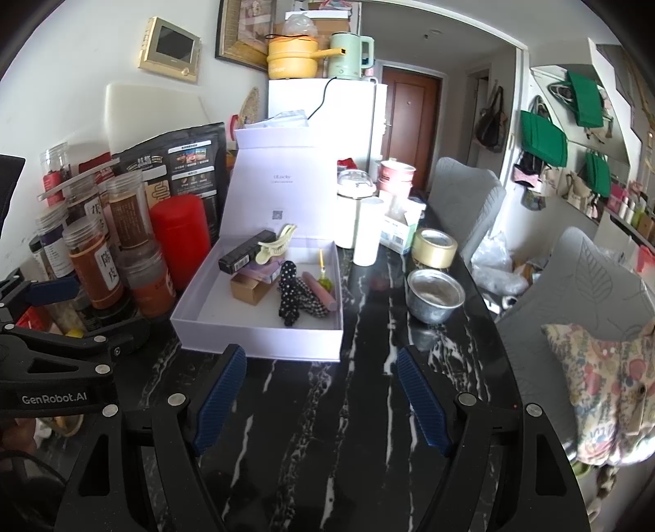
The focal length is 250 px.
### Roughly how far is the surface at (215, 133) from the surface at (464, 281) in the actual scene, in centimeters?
About 58.8 cm.

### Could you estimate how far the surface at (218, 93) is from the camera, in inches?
About 24.8 in.

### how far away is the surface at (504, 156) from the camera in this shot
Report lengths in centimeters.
About 133.6 cm.

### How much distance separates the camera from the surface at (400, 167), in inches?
About 20.9 in.

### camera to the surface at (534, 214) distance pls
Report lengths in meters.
About 1.496 m.

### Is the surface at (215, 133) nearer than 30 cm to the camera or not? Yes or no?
No.

